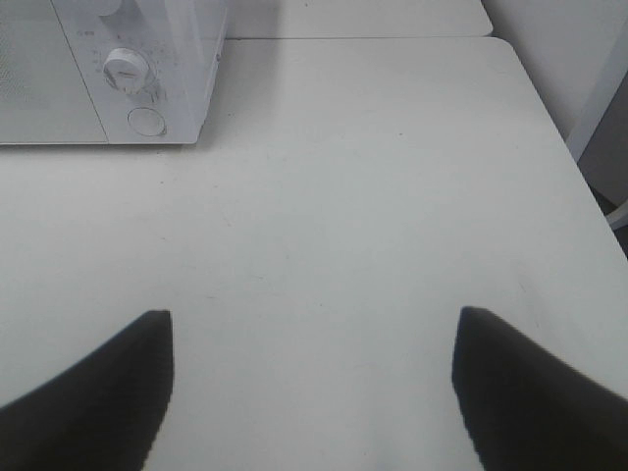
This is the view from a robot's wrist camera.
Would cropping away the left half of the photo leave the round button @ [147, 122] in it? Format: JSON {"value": "no"}
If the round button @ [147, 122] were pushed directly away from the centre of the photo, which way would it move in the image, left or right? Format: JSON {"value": "left"}
